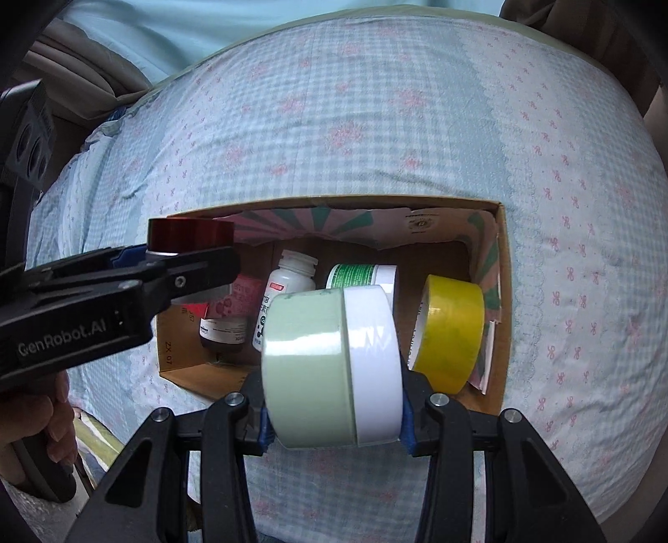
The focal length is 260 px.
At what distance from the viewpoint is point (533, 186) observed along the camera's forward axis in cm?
21.5

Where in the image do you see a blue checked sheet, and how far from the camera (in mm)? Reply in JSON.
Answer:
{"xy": [375, 125], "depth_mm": 271}

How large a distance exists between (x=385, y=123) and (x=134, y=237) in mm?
486

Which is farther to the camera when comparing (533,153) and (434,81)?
(434,81)

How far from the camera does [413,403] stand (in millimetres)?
78

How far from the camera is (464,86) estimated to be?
24.0cm

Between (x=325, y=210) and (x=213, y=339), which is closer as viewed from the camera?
(x=325, y=210)

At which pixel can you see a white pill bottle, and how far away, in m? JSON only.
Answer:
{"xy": [295, 277], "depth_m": 0.244}

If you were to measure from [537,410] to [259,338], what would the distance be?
32.4 cm

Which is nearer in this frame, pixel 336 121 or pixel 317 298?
pixel 317 298

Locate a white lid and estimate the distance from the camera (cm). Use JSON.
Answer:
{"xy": [376, 369], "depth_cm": 7.7}

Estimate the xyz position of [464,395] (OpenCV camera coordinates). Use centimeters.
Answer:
(10.8, 9.1, 18.0)

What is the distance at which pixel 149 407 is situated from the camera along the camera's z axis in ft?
1.130

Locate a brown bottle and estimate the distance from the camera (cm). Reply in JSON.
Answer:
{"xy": [223, 329], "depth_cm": 25.1}

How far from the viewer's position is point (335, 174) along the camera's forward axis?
0.281 m

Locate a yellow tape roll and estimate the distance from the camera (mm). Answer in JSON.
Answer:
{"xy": [451, 329], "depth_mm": 156}

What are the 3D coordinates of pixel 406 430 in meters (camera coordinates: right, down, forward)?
(0.023, 0.047, 0.072)

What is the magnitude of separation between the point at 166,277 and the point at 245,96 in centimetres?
42.5

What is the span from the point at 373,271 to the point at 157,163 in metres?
0.496

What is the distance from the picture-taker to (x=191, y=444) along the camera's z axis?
0.061 m

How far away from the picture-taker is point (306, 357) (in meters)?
0.079

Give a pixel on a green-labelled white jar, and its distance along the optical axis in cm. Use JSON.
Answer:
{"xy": [363, 275], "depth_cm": 20.5}

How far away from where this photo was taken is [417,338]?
0.764ft
